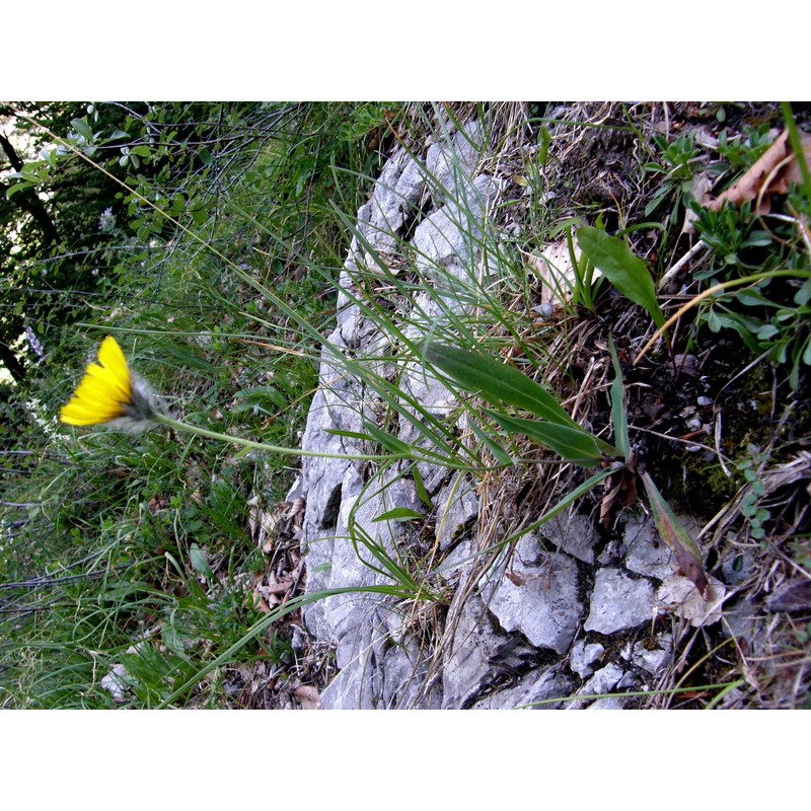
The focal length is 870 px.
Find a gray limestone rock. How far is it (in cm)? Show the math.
Position in the image: (535, 595)
Endpoints: (512, 557), (568, 649)
Span in the image = √((568 − 512)² + (649 − 557)²) = 108 px
Actual span ≈ 4.4 cm
Distance = focal length × actual span ÷ span in the image = 870 × 4.4 ÷ 108 = 35.4 cm
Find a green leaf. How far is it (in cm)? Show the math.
Position in the image: (498, 382)
Endpoints: (427, 348), (581, 429)
Span in the image = √((581 − 427)² + (429 − 348)²) = 174 px
Actual span ≈ 6.8 cm
Distance = focal length × actual span ÷ span in the image = 870 × 6.8 ÷ 174 = 34.0 cm
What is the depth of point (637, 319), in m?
0.362
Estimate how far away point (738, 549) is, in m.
0.305
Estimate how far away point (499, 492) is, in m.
0.379
